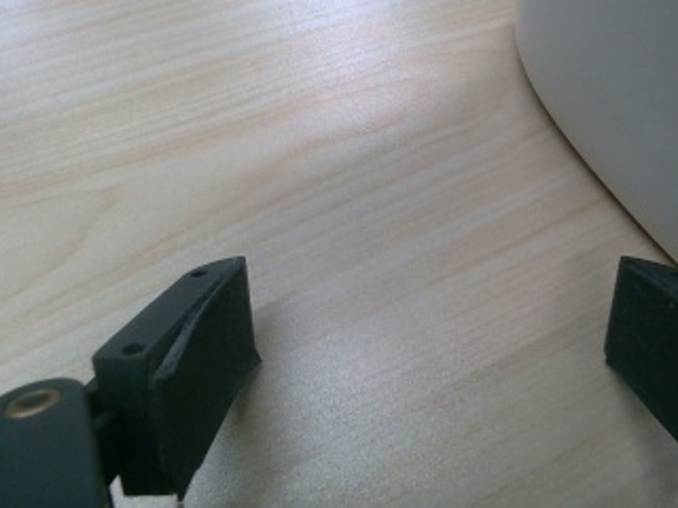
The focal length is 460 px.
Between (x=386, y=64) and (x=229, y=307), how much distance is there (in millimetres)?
111

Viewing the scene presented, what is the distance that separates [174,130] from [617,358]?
141 mm

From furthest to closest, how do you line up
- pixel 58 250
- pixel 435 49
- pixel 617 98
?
pixel 435 49
pixel 58 250
pixel 617 98

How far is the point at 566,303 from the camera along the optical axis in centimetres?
11.9

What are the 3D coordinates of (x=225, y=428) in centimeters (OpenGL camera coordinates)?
(-2.7, -4.2, -11.2)

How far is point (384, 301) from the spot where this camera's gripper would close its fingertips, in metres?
0.01

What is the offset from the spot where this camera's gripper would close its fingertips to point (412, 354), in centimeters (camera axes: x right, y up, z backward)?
(-0.2, -1.8, -0.4)

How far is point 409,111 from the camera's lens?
0.493 feet

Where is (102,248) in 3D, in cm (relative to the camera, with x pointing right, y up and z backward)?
(-6.6, 0.2, -13.6)

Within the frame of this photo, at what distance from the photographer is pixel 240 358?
0.10 meters

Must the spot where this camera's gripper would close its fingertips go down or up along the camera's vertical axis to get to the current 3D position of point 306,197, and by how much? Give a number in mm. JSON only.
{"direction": "up", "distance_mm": 24}

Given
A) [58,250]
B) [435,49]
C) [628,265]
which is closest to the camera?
[628,265]

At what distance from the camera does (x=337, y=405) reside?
11.2 centimetres

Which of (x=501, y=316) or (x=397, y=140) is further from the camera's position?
(x=397, y=140)

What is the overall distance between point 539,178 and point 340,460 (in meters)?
0.10

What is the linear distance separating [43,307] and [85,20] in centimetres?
11.3

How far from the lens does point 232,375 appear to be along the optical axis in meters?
0.09

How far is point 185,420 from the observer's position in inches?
2.88

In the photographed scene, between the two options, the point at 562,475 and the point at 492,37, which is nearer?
the point at 562,475

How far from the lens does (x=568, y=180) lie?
13.4 centimetres

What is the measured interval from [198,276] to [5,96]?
0.12m

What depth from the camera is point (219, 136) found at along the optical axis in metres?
0.15

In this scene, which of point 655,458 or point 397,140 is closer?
point 655,458

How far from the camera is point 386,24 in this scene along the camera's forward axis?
166mm

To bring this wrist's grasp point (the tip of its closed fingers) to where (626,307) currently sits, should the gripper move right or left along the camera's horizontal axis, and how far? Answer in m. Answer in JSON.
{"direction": "right", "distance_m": 0.037}

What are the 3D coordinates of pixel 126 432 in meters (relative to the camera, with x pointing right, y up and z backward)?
(-0.030, -0.025, -0.068)

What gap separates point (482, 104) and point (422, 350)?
0.281ft
